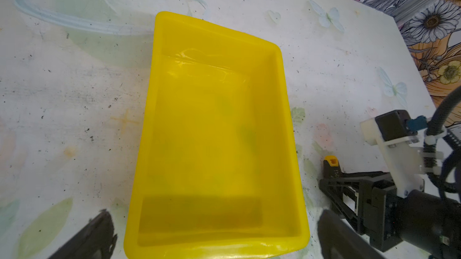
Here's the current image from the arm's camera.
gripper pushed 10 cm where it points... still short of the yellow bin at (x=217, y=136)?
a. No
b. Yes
b
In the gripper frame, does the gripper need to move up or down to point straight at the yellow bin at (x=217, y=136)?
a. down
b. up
a
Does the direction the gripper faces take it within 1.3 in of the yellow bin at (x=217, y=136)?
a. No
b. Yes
a
